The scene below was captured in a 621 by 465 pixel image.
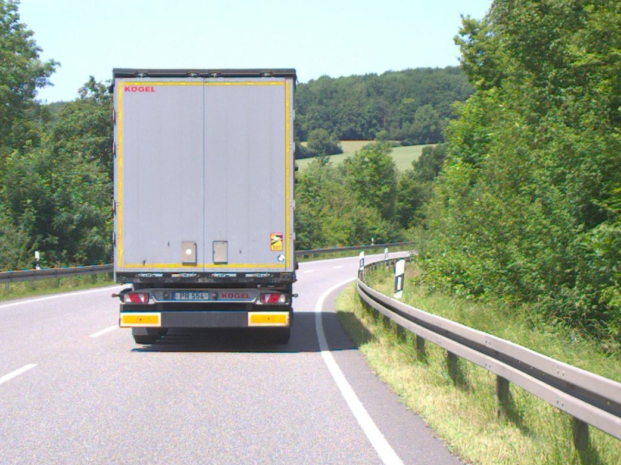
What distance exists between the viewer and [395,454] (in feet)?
48.4

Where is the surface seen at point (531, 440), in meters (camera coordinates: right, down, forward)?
(1.69, 1.59, 15.72)

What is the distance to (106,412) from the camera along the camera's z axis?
1822 cm

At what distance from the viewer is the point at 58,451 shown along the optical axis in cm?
1492

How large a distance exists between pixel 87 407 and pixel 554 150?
1711 cm

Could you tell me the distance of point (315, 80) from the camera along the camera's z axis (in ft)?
90.8

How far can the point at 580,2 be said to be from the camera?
35128 mm

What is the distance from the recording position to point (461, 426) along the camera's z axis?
636 inches

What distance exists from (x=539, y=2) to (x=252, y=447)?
20922mm

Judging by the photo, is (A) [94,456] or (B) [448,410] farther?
(B) [448,410]

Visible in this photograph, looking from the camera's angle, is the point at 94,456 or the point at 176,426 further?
the point at 176,426

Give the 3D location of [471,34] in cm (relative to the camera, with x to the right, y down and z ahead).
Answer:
(509, -625, 6518)

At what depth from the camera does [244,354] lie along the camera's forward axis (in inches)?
1093

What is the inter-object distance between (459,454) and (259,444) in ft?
5.36

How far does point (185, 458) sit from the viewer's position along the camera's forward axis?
14.5 meters

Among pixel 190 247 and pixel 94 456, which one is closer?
pixel 94 456

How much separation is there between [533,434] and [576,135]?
54.9ft

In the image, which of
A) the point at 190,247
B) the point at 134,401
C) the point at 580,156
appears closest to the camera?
the point at 134,401

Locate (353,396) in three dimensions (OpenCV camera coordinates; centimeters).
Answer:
(42, 160, 2007)

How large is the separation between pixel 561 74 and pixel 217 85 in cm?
1622

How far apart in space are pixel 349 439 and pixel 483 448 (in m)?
1.53

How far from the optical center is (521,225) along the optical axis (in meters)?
38.0

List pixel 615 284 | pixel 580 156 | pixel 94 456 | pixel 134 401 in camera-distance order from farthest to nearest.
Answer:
1. pixel 580 156
2. pixel 615 284
3. pixel 134 401
4. pixel 94 456
